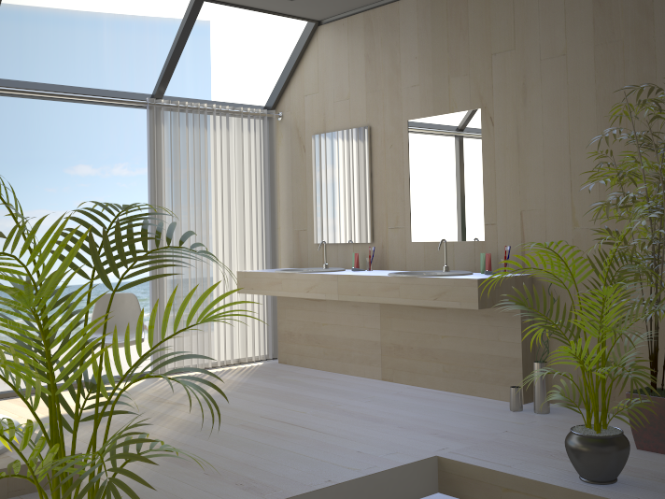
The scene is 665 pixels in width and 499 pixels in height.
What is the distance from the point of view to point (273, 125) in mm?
6892

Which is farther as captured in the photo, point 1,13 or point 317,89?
point 1,13

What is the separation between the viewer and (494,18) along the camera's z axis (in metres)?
5.26

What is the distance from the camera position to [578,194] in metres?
4.85

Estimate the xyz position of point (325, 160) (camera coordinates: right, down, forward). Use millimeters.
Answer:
(-56, -705, 6501)

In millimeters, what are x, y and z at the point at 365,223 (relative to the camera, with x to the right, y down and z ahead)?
(247, -193, 6180)

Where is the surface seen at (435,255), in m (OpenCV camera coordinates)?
(0.71, 0.04, 5.70)

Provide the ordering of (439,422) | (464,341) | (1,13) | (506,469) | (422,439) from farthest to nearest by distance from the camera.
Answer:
(1,13) > (464,341) > (439,422) > (422,439) > (506,469)

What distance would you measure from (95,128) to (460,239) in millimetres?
12075

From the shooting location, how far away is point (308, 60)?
6.66 m

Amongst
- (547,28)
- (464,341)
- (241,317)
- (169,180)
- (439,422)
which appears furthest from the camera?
(241,317)

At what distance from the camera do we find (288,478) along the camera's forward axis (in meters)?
3.62

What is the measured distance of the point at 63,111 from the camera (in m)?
15.8

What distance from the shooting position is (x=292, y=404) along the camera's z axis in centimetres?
519

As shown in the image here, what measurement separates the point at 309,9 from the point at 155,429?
3.32m

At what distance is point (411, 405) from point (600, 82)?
7.23 feet

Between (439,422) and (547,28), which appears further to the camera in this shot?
(547,28)

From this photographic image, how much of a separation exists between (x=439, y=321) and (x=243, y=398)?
4.52 ft

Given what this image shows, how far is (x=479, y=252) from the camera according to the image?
5416 millimetres

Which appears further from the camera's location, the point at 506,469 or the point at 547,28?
the point at 547,28

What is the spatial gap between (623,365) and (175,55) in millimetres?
3990

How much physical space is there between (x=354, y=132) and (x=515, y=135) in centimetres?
146

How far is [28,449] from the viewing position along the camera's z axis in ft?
12.2
